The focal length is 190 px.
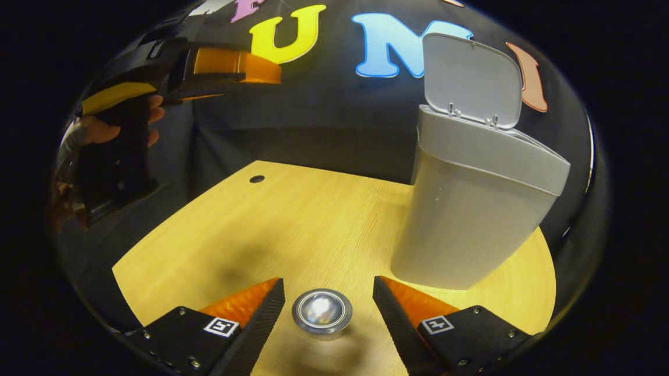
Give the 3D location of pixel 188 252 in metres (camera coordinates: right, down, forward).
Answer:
(-0.347, 0.164, 0.313)

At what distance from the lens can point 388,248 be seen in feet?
1.130

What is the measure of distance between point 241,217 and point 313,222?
0.194 meters

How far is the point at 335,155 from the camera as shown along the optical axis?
596mm

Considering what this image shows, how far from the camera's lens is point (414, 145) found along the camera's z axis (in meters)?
0.478

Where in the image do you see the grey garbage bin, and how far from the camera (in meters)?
(472,220), 0.171 meters

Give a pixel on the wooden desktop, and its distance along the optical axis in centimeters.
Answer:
(303,220), 42.5 centimeters

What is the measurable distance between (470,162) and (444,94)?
20.1 centimetres

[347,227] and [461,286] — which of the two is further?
[347,227]

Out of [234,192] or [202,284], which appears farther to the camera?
[234,192]

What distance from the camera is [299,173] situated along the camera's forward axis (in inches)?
24.80

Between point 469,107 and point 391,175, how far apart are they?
0.355m

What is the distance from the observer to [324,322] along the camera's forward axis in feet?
0.386

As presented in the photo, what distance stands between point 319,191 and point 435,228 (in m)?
0.371

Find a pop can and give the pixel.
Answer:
(322, 311)

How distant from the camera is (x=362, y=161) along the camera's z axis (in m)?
0.574

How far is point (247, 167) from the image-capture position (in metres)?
0.697

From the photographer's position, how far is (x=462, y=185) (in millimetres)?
160

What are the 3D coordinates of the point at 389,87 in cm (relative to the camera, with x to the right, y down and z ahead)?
(14.6, -30.0, 40.6)

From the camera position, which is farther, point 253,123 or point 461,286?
point 253,123
